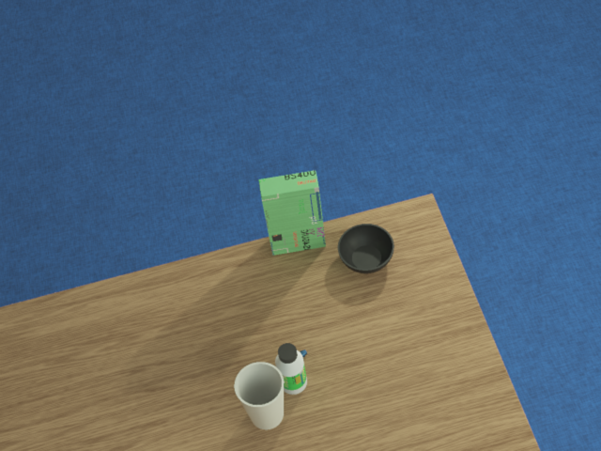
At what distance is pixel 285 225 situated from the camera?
6.079 feet

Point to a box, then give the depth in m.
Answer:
[293, 212], 1.826 m

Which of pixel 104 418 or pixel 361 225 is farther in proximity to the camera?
pixel 361 225

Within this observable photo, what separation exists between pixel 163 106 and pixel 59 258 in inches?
21.92

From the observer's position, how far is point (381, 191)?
2.833 m

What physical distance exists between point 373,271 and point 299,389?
0.804ft

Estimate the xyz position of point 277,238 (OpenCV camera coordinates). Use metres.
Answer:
(-0.040, 0.022, 1.879)

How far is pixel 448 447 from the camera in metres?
1.684

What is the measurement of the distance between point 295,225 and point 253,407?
0.356 m

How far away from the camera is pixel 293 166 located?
9.533 feet

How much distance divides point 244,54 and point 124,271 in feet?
2.588

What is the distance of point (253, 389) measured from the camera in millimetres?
1721

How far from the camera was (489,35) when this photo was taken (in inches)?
122.83

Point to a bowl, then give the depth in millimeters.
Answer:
(365, 248), 1907 millimeters

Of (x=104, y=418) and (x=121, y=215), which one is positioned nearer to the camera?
(x=104, y=418)

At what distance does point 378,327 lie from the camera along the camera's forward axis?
1.818 m

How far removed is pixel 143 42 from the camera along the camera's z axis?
127.07 inches

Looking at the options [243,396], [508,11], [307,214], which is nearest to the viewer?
[243,396]

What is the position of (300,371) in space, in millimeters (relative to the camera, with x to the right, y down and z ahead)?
(1, 232, 1714)
